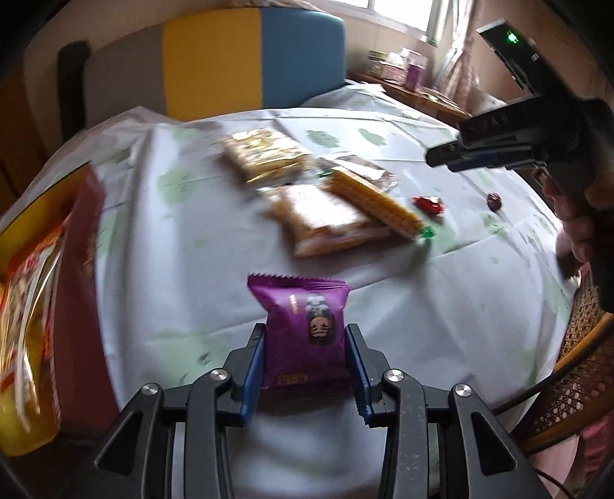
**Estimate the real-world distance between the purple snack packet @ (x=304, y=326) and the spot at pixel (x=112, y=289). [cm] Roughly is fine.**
The distance is about 15 centimeters.

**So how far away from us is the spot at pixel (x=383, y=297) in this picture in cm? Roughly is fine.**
Roughly 16 centimeters from the viewpoint.

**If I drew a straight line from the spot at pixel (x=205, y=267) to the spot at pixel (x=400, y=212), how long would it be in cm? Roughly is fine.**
I'd say 15 centimeters.

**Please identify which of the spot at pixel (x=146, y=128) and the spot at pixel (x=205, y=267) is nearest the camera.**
the spot at pixel (x=205, y=267)

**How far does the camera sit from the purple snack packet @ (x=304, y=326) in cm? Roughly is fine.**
10 centimeters from the camera.

